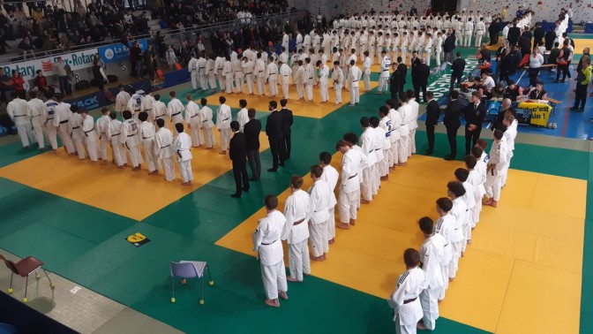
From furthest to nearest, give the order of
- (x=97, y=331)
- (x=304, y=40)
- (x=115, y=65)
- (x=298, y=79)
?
(x=304, y=40)
(x=115, y=65)
(x=298, y=79)
(x=97, y=331)

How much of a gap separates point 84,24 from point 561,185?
2216cm

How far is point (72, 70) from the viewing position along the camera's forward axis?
19781 millimetres

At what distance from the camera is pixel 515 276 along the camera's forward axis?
23.6ft

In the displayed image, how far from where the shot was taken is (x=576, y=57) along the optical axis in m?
21.5

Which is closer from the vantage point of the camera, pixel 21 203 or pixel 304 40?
pixel 21 203

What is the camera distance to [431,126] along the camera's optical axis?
1167 centimetres

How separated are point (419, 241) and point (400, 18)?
22.1 m

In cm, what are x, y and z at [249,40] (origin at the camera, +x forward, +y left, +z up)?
(2641, 283, 759)

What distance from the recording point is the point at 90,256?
8430 millimetres

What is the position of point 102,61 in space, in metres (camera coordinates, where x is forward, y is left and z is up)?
(20.66, 9.08, 4.95)

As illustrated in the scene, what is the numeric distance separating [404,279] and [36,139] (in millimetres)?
13043

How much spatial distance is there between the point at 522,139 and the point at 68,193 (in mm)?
12396

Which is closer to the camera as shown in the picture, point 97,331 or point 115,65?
point 97,331

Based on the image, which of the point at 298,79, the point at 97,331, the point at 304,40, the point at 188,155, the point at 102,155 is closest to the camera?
the point at 97,331

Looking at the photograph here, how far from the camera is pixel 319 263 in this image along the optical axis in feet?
25.6

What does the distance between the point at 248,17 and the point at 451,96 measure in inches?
816

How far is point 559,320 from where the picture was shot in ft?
20.7

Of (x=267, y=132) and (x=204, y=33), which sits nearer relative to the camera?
(x=267, y=132)

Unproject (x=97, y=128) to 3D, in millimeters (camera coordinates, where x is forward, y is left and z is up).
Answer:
(11859, 5358, 1034)

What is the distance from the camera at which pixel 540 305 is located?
6582 mm

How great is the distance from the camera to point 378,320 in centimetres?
653

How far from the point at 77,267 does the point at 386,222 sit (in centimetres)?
599
